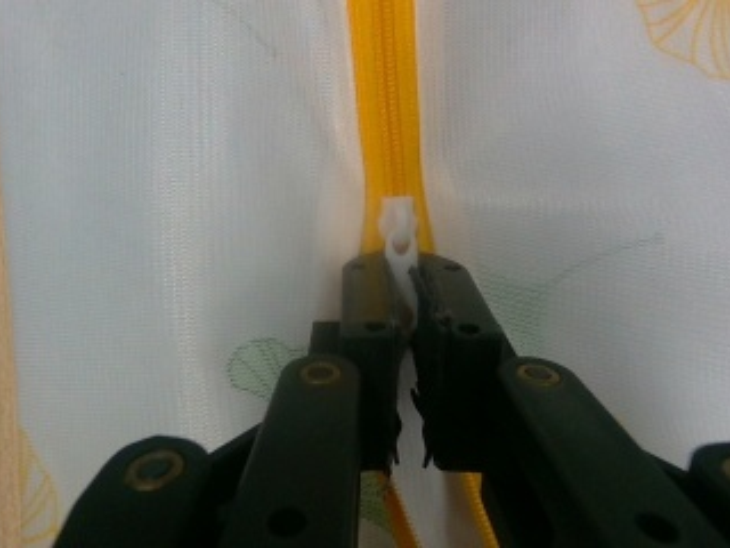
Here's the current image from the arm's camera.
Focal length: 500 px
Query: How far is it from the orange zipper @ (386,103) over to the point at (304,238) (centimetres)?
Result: 3.3
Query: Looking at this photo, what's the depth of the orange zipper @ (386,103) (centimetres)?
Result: 10.2
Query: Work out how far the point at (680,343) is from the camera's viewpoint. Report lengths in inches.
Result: 4.8
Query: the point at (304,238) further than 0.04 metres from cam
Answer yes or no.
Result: yes
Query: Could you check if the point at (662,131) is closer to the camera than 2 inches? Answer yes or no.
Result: no
